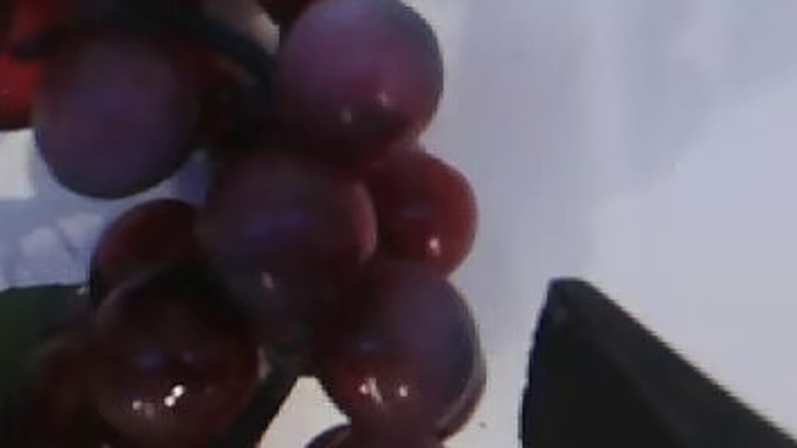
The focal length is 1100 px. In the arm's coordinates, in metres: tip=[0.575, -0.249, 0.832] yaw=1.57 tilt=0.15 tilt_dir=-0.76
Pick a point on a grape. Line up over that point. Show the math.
Grape: at (201, 264)
Going straight down, the gripper lands at: (236, 315)
Error right in the image ≈ -0.003 m
Error up in the image ≈ 0.008 m
Image right, in the arm's axes = (cos(yaw), sin(yaw)) = (cos(1.57), sin(1.57)) = (0.001, 1.000)
Image up, in the arm's axes = (-sin(yaw), cos(yaw)) = (-1.000, 0.001)
Move = error right × image right + error up × image up = -0.003 × (0.001, 1.000) + 0.008 × (-1.000, 0.001) = (-0.008, -0.003) m
Target = tip + move = (0.575, -0.249) + (-0.008, -0.003) = (0.567, -0.252) m
Length of the move = √((-0.008)² + (-0.003)²) = 0.009 m
Lined up to begin with (within 0.02 m)? 0.009 < 0.02, so yes
